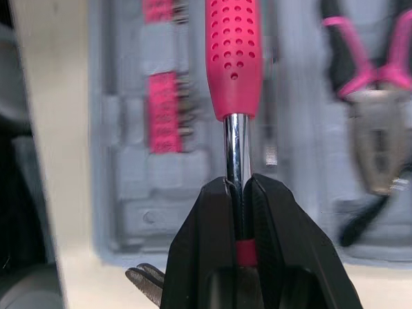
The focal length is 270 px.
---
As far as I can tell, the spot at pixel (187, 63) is 16.7 cm from the camera.
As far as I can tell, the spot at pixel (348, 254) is 14.8 cm from the camera.
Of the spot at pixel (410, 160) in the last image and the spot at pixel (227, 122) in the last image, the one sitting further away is the spot at pixel (410, 160) in the last image.
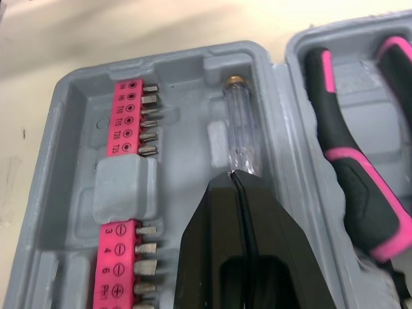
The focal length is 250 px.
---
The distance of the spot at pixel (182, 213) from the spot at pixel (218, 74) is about 8.0 cm.
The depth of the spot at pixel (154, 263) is 10.4 cm.
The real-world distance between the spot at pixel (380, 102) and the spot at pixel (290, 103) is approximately 5.1 cm.
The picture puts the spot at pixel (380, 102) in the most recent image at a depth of 13.2 cm.
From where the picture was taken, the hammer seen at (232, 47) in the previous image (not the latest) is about 10.2 cm away.
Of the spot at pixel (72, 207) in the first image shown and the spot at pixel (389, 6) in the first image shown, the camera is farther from the spot at pixel (72, 207) in the first image shown.
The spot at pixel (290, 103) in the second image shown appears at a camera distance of 12.4 cm.
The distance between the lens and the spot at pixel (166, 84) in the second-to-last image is 16.7 cm.
